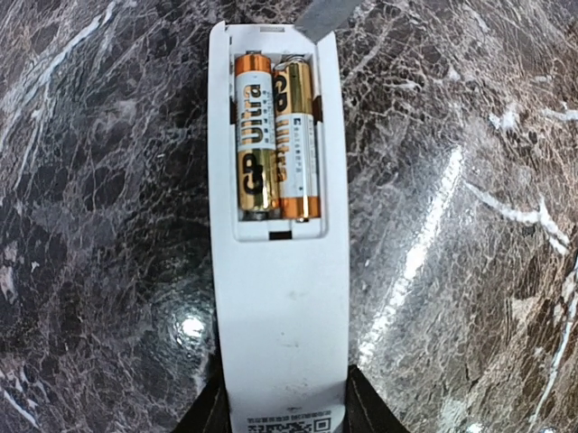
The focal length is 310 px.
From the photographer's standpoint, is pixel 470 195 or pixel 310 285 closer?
pixel 310 285

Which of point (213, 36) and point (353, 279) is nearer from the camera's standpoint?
point (213, 36)

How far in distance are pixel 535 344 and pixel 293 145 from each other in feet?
0.454

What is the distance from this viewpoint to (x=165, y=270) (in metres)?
0.098

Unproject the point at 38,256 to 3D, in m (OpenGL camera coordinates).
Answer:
(-0.098, -0.016, -0.097)

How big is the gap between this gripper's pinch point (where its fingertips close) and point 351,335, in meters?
0.027

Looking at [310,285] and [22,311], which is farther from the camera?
[22,311]

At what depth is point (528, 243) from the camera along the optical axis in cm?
9.9

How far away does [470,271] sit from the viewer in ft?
0.325

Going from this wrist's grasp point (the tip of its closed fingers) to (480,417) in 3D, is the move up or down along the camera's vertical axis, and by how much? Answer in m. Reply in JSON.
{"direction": "down", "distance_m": 0.038}

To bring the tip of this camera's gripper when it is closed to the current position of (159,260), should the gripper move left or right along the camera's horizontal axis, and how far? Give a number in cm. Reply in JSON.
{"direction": "left", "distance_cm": 4.3}

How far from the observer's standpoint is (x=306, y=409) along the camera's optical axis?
0.257 ft

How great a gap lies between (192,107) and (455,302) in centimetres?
11.6

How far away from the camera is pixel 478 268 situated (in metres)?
0.099

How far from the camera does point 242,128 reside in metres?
0.076

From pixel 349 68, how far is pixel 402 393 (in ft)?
0.400

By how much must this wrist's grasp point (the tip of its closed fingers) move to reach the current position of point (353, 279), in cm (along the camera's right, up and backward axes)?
(2.1, 3.4, -0.6)

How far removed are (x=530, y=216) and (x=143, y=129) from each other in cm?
15.3

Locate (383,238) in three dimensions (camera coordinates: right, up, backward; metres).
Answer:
(0.034, -0.007, -0.098)

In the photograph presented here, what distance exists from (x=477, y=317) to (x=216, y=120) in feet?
0.377

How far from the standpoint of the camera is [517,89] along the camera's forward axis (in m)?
0.098

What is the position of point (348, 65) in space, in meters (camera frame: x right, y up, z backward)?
(0.023, 0.053, -0.097)

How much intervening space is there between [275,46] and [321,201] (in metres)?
0.045

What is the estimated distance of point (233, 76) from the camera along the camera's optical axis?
3.01 inches

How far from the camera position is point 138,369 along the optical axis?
99 millimetres
